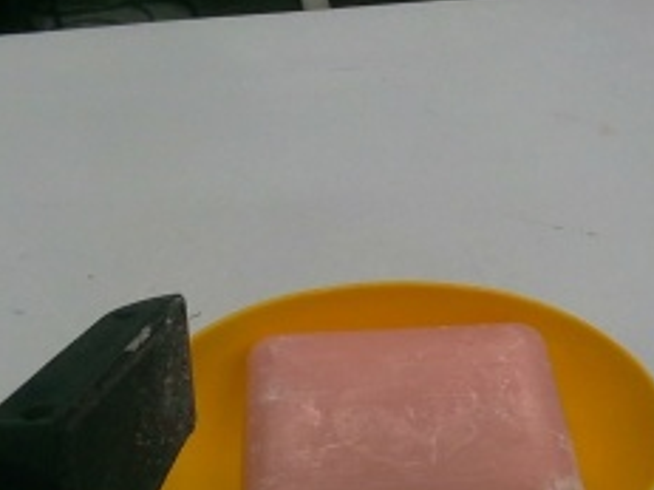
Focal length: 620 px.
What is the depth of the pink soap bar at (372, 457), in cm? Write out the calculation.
Actual span ≈ 7.3 cm
Opposite edges: (244, 464), (569, 448)
Apparent span = √((569 - 244)² + (464 - 448)²) = 325 px
Distance from the camera = focal length × actual span / apparent span = 620 × 7.3 / 325 = 13.9 cm
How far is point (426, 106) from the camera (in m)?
0.30
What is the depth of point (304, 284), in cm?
23.1
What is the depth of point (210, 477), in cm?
15.2
